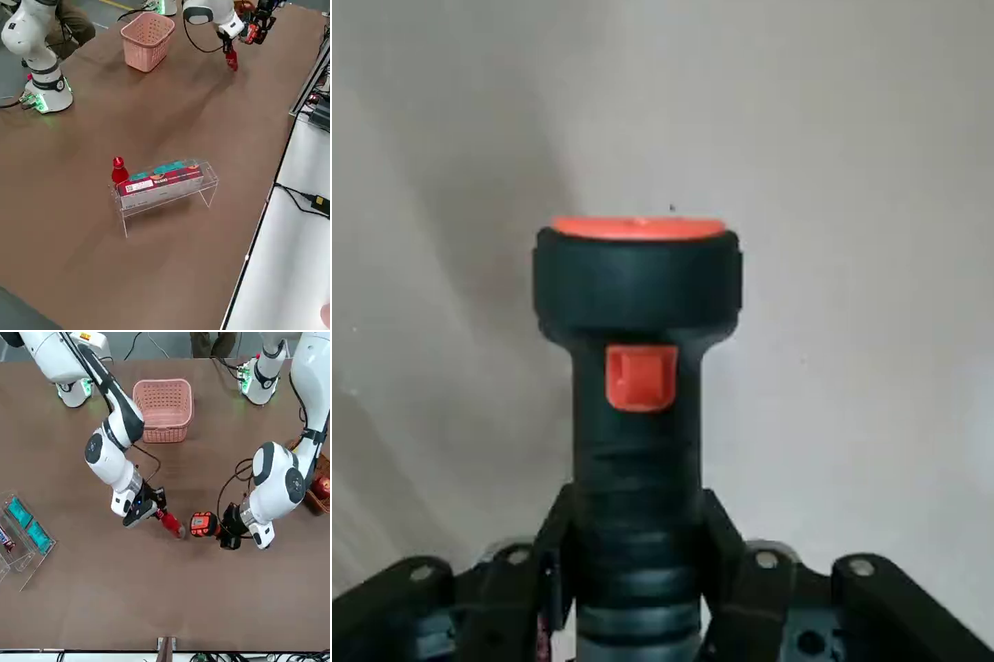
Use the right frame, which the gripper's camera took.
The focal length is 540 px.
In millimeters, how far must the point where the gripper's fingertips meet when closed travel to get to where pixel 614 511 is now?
40

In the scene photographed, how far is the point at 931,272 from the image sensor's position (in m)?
0.33

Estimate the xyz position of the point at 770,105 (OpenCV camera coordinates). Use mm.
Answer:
(55, -115, 273)

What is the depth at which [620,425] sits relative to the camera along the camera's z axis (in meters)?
0.12

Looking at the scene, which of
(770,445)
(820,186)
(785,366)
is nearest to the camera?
(820,186)

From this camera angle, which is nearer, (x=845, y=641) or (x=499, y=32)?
(x=845, y=641)

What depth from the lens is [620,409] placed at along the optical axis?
0.12 meters

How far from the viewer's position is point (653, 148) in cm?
27.6

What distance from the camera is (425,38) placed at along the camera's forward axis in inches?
9.50

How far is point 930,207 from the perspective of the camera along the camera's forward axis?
31.1cm

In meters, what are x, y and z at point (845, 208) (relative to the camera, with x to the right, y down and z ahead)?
(0.104, -0.070, 0.305)

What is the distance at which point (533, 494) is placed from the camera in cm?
37.8

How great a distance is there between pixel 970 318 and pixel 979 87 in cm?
14.5

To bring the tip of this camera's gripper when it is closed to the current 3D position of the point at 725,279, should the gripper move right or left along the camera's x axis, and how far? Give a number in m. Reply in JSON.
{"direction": "right", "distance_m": 0.019}

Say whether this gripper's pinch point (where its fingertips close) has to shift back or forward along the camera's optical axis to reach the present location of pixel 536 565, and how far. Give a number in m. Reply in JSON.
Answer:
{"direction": "back", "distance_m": 0.050}

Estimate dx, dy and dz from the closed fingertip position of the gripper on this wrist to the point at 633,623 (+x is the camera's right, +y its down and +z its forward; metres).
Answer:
(-0.001, 0.012, -0.039)

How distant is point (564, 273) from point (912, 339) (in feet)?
1.01

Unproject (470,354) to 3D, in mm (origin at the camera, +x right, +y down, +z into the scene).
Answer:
(-114, 14, 320)

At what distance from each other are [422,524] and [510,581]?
1.077 feet

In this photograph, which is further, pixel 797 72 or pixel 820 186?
pixel 820 186

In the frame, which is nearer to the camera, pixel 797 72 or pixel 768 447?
pixel 797 72

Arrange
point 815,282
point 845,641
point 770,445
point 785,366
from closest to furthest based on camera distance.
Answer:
1. point 845,641
2. point 815,282
3. point 785,366
4. point 770,445

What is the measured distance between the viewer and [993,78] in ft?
0.92

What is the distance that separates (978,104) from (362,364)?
37.5cm

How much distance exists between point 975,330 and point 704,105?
23.9 centimetres

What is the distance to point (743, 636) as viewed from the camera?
7.7cm

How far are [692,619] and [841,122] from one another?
0.832 ft
